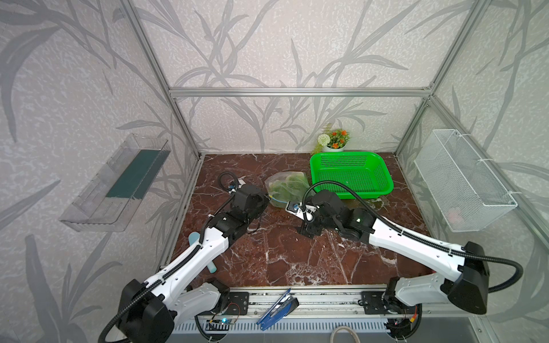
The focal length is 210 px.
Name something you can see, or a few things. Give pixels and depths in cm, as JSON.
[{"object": "blue clip tool", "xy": [287, 301], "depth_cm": 73.3}, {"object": "white wire basket", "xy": [470, 195], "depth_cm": 63.7}, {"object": "small flower pot", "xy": [325, 148], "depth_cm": 110.5}]
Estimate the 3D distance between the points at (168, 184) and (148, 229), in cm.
22.3
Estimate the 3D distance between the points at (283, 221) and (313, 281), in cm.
27.5
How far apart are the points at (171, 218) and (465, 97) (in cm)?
136.2
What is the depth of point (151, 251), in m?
0.87
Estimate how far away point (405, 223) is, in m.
0.95
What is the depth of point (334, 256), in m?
0.86
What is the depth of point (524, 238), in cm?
61.1
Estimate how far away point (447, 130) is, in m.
0.81
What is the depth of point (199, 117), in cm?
108.0
